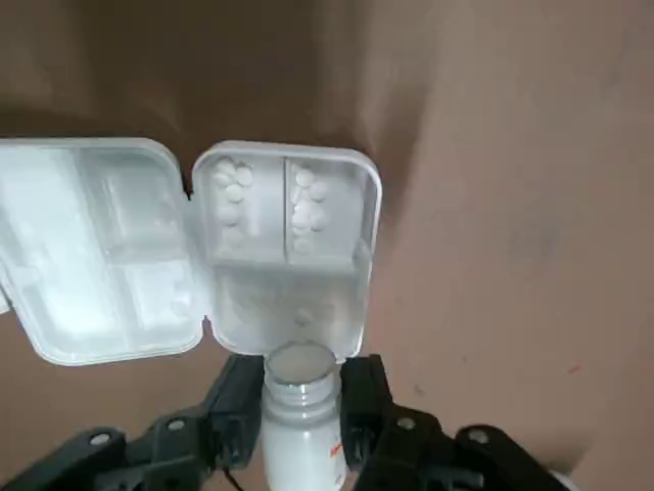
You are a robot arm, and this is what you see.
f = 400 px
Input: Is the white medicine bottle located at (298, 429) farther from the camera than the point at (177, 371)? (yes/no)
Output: No
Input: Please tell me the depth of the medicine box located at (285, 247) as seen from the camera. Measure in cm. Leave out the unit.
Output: 17.3
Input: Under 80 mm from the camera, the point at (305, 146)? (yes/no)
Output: No
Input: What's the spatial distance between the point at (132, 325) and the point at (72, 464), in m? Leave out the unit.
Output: 0.120
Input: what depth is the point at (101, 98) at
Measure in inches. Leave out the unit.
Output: 6.0
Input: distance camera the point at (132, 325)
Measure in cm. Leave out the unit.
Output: 19.4
